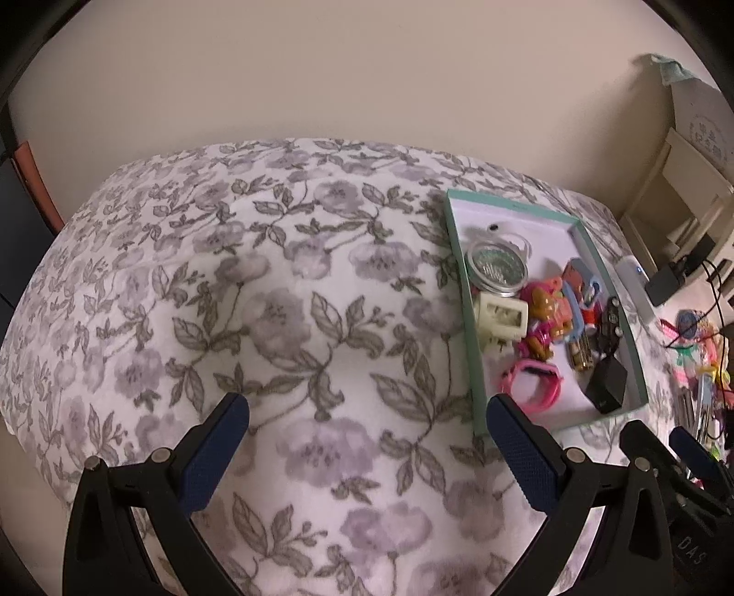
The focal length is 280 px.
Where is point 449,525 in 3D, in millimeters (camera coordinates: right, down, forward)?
(65, 164, 168)

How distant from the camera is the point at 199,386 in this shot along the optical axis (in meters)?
0.219

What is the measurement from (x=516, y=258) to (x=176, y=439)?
1.232ft

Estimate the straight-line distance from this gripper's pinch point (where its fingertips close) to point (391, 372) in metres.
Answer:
0.108

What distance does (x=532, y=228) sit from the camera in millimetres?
341

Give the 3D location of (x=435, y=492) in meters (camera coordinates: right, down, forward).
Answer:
(0.054, 0.138, 0.183)

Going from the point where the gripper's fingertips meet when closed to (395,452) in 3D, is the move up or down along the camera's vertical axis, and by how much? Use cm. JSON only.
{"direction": "down", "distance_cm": 7.2}

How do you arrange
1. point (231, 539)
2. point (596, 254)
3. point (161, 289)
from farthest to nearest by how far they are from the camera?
point (596, 254) → point (161, 289) → point (231, 539)

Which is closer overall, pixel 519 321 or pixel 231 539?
pixel 231 539

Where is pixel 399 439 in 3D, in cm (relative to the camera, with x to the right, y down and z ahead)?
(2.7, 9.7, 20.6)

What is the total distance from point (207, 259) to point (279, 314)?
130 millimetres

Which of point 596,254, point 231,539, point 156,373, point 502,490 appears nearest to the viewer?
point 231,539

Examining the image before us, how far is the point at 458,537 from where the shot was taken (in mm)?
162

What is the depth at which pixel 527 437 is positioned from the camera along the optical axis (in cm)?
7.6

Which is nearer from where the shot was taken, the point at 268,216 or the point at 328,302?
the point at 328,302

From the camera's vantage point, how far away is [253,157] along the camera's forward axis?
42.1 centimetres

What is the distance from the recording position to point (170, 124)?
0.425 metres

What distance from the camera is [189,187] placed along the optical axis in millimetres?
381

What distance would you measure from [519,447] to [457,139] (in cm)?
52.2

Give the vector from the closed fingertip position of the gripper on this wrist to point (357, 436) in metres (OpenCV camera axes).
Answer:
(-0.006, 0.060, 0.076)

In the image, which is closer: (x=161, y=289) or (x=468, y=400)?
(x=468, y=400)

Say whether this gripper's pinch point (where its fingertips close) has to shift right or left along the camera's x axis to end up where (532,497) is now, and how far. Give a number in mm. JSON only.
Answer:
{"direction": "right", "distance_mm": 53}

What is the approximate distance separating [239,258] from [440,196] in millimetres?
278

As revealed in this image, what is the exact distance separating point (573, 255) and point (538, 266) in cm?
9.0

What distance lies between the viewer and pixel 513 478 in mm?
186

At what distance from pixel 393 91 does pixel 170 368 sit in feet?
1.713

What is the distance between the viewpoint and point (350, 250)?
0.305 meters
